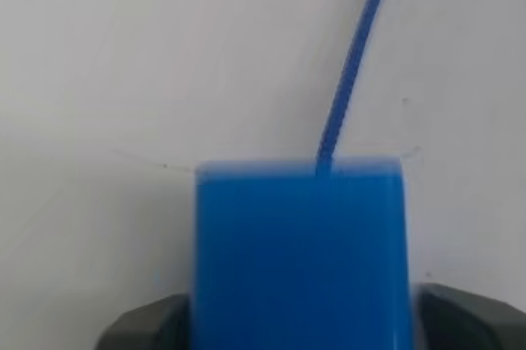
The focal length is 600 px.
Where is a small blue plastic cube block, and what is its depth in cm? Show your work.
Position in the image: (301, 295)
Edges: (196, 270), (406, 270)
Size in the image = 406 - 196 = 210 px
Real size ~ 3.0 cm
Distance from the camera = focal length * real size / size in the image = 600 * 3.0 / 210 = 8.6 cm
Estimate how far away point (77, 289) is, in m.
0.110
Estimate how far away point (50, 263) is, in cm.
11.1
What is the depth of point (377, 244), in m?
0.085
